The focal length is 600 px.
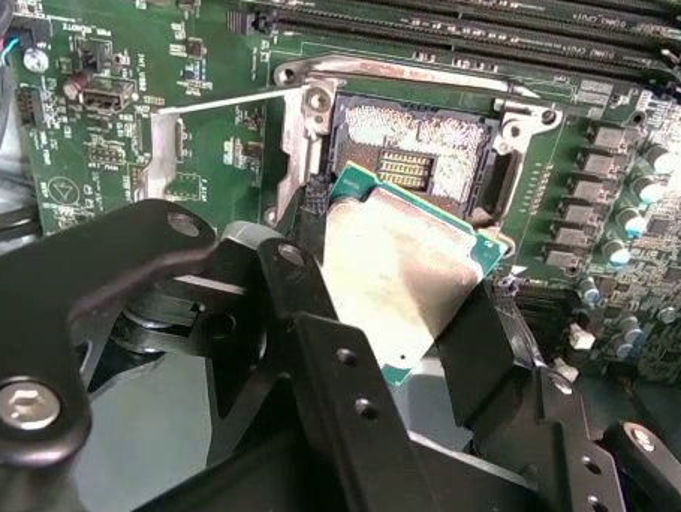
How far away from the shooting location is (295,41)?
0.205 metres

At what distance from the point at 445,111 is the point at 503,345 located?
4.30 inches

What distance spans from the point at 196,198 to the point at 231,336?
0.135 metres

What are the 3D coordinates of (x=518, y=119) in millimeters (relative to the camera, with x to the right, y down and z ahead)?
(63, -48, 211)

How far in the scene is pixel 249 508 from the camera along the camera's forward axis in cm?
6.7

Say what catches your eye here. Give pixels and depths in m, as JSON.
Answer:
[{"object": "cpu", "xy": [404, 271], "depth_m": 0.146}]

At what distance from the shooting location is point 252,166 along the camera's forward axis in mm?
230

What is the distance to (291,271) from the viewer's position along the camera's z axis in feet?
0.362

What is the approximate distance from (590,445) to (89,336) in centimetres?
8.3

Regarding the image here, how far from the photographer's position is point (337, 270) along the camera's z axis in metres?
0.146

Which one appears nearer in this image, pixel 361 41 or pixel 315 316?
pixel 315 316

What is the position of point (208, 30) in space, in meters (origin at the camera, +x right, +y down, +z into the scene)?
(-0.044, -0.075, 0.204)

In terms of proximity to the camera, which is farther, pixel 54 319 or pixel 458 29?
pixel 458 29

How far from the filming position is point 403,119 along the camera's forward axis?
21.5 centimetres

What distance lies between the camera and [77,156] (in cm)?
23.1

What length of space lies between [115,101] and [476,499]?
0.178m

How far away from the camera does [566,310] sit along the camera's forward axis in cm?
25.3

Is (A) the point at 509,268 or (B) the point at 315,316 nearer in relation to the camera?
(B) the point at 315,316
